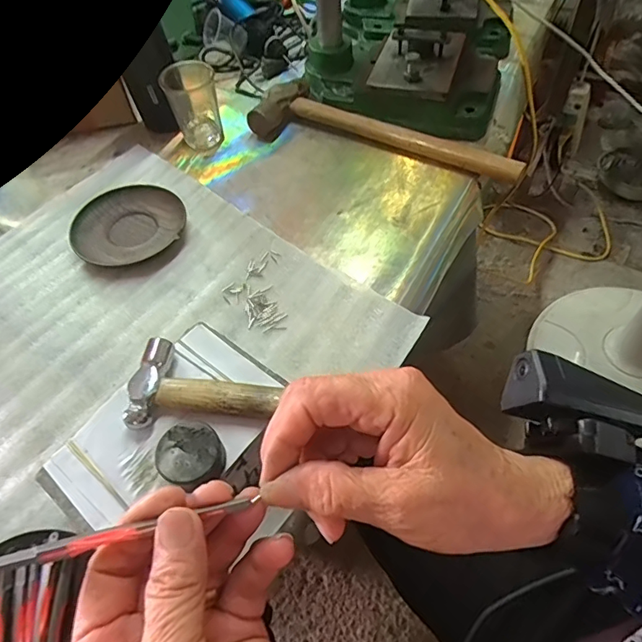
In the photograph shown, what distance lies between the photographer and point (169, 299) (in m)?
0.45

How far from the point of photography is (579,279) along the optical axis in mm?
1174

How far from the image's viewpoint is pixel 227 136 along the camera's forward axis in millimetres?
607

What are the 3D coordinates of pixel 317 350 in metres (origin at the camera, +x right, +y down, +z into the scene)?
(-0.003, 0.025, 0.412)

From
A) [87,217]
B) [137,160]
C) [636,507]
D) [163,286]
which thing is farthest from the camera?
[137,160]

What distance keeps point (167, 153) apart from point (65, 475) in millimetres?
426

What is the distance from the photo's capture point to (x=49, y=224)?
526 mm

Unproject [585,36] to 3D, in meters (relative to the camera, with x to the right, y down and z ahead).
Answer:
(0.553, -0.595, 1.014)

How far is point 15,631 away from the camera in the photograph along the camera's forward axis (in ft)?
0.94

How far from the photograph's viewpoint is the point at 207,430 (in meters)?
0.29

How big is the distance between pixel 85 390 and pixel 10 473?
78 millimetres

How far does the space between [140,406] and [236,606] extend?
0.14 m

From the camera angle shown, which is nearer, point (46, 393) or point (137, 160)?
point (46, 393)

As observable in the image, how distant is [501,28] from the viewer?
27.31 inches

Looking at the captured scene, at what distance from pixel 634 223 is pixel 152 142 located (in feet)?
4.07

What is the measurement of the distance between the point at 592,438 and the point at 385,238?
312mm

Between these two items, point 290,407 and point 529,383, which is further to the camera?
point 529,383

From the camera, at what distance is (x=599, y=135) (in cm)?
149.6

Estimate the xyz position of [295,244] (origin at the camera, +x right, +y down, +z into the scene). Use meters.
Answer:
(-0.026, -0.077, 0.489)

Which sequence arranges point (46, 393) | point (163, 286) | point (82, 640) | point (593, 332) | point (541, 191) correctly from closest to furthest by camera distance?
point (82, 640), point (46, 393), point (163, 286), point (593, 332), point (541, 191)

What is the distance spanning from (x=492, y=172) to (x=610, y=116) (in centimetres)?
128.9

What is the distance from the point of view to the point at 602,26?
0.94 metres
